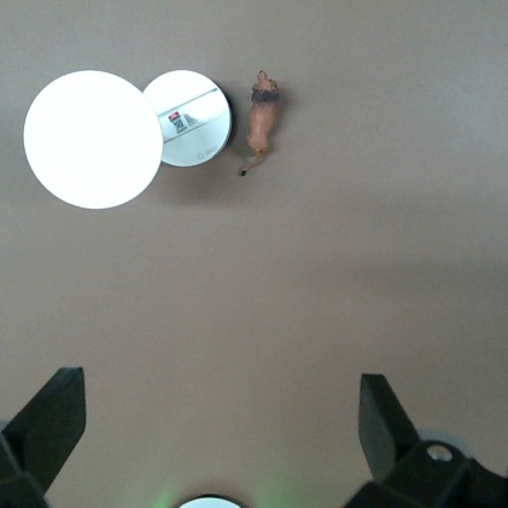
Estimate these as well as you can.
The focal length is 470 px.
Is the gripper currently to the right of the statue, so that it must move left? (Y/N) N.
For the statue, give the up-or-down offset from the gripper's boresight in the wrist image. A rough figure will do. Up: 14 cm.
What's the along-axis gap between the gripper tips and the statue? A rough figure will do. ~41 cm.
